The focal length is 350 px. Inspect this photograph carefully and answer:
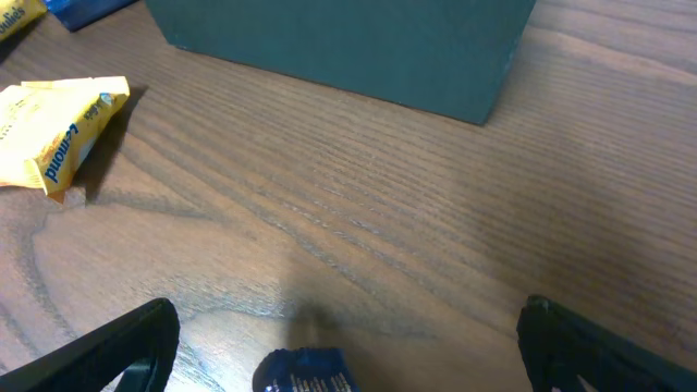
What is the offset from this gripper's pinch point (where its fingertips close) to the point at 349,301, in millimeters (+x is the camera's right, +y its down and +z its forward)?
(2, 10, 53)

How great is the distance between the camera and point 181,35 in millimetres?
217

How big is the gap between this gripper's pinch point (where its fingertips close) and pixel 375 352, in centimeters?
5.2

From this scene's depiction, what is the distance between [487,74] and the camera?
14.9cm

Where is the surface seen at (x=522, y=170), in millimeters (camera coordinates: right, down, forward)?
(86, -12, 172)

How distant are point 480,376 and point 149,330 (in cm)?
11.5

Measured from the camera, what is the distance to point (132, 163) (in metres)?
0.188

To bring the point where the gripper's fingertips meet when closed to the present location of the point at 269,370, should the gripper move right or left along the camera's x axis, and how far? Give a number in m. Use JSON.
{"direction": "left", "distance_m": 0.025}

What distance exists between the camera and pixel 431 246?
157 millimetres

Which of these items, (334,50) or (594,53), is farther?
(594,53)

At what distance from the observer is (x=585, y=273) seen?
0.482 ft

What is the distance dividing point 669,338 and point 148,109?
0.886 feet

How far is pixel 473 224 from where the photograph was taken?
160 mm

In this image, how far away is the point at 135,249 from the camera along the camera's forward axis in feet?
0.540

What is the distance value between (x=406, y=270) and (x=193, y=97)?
0.157 metres

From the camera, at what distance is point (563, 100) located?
0.190 m

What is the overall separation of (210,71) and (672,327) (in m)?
0.258

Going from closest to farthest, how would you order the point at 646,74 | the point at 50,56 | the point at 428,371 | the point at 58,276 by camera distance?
1. the point at 428,371
2. the point at 58,276
3. the point at 646,74
4. the point at 50,56

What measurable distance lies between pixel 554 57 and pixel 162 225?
235mm

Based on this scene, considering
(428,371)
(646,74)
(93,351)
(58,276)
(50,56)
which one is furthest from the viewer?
(50,56)

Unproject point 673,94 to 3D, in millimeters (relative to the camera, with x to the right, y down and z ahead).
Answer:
(176, -54, 188)

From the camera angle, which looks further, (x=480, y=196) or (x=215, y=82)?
(x=215, y=82)

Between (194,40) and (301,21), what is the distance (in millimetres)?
93

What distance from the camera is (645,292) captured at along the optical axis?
14.2 cm

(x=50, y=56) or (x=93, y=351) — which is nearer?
(x=93, y=351)

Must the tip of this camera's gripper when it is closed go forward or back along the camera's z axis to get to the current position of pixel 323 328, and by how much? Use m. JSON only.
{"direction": "forward", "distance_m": 0.049}

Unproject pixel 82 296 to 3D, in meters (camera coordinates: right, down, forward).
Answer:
(-0.117, 0.046, 0.156)
